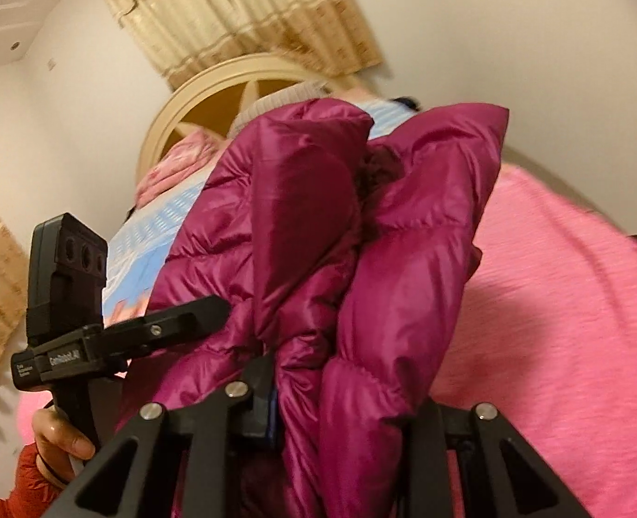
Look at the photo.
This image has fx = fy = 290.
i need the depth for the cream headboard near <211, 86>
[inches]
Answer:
It's roughly 61 inches from the lens.
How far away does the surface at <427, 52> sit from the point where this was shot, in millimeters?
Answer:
Roughly 1410 millimeters.
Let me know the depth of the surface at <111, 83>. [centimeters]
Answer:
Somewhere near 142 centimeters.
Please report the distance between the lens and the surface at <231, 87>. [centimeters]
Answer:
It's 156 centimeters away.
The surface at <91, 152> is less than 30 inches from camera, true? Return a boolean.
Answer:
false
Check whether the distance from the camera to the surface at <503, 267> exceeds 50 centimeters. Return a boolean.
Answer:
false
